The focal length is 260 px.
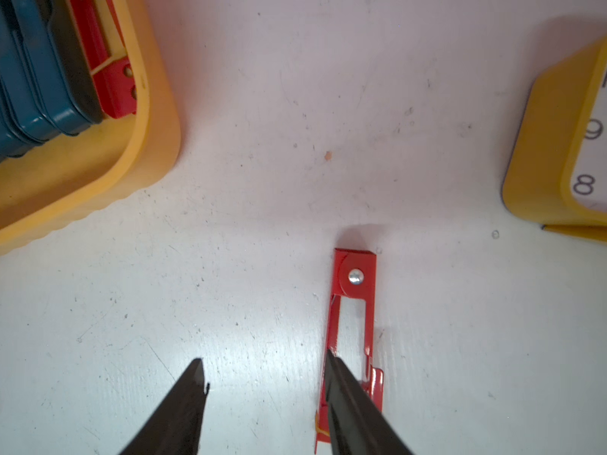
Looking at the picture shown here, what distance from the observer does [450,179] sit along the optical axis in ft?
0.663

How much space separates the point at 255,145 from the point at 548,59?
210 mm

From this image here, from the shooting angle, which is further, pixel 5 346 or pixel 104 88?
pixel 5 346

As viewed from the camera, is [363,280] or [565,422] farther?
[565,422]

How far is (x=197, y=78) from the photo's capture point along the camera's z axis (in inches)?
8.00

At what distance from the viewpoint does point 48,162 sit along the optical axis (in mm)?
209

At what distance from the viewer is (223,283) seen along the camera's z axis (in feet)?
0.689

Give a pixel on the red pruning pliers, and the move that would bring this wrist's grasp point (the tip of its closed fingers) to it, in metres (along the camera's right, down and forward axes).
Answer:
(351, 315), offset (0.048, 0.014, 0.112)

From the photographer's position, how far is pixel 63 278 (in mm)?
215

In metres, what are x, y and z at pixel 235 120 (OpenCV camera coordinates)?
(-0.057, -0.082, 0.204)

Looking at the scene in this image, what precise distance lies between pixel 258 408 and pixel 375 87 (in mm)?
259

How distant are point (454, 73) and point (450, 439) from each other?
25.3 cm

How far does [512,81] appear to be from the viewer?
0.198m

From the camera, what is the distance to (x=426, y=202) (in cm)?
20.3

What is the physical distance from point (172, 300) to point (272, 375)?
0.343 ft

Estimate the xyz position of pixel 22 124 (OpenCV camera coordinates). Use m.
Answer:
(-0.222, -0.076, 0.174)

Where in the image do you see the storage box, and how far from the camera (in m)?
(158,129), 0.150 m

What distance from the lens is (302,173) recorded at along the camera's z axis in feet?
0.674

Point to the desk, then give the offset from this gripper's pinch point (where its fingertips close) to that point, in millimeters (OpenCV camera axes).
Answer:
(272, 177), offset (-15, -89, 111)
